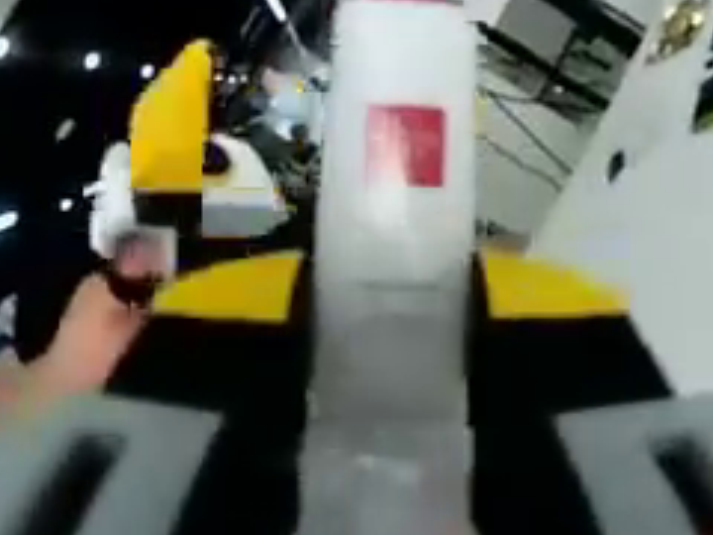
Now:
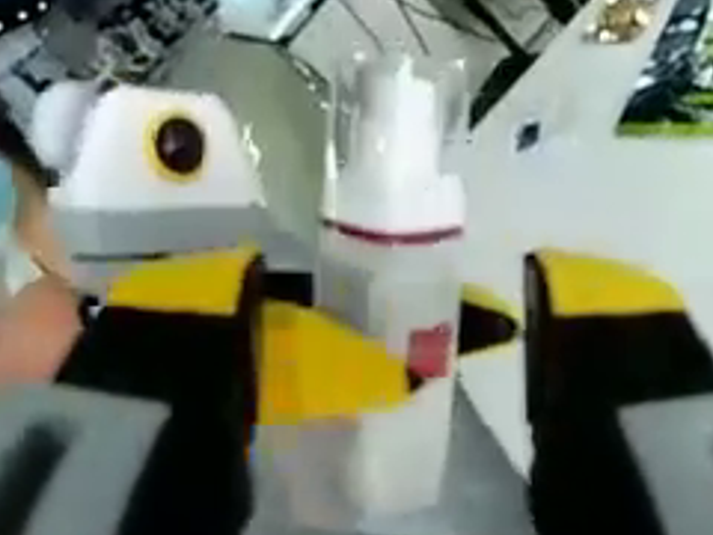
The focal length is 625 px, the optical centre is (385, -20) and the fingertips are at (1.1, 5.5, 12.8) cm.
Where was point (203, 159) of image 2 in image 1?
[230, 169]
